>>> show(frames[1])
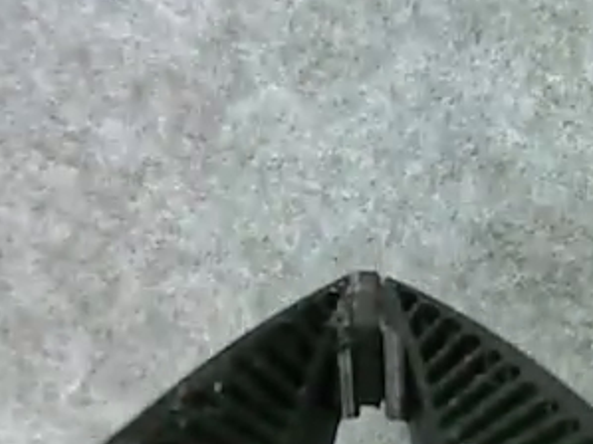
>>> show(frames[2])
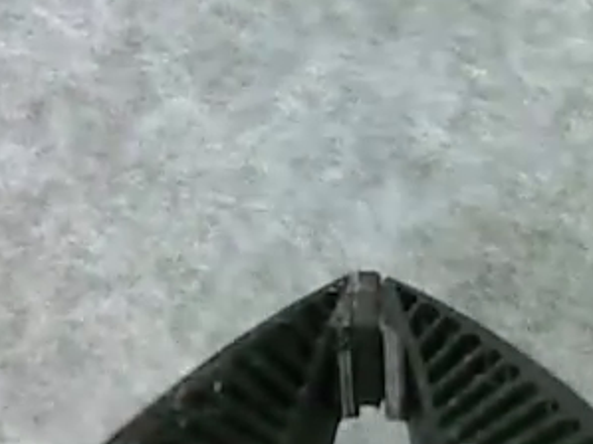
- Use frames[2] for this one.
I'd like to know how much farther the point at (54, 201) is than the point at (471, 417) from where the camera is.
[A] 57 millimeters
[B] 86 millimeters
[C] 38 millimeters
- A
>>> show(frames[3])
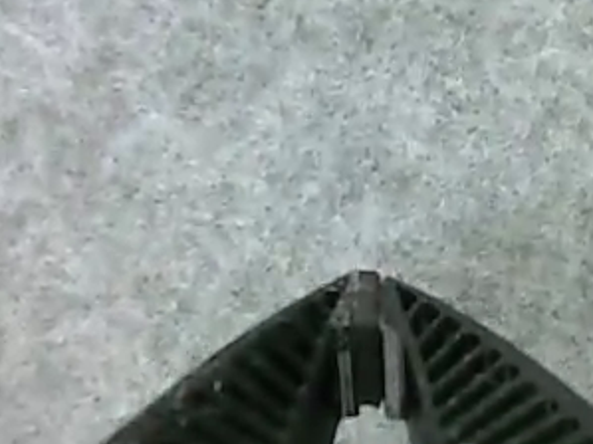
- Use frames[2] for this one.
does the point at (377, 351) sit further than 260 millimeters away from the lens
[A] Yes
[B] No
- B
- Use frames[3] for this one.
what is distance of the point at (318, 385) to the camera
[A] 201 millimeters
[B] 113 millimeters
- B
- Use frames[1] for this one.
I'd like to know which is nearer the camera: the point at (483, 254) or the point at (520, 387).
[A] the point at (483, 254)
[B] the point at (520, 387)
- B
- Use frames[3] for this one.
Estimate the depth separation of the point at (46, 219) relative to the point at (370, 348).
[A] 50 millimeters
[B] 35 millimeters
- B
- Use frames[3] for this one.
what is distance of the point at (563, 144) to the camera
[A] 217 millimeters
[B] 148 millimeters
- B
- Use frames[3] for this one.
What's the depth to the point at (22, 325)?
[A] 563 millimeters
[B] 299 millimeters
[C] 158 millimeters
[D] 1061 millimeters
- C
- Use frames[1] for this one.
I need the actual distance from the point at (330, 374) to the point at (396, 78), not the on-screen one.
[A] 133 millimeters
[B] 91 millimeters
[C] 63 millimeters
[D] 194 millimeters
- C
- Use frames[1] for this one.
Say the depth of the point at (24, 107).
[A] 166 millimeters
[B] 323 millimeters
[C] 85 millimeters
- A
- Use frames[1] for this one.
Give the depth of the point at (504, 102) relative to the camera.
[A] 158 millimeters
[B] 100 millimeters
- A
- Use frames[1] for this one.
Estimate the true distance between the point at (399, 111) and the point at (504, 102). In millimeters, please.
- 19 millimeters
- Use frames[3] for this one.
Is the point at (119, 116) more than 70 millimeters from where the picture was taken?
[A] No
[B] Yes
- B
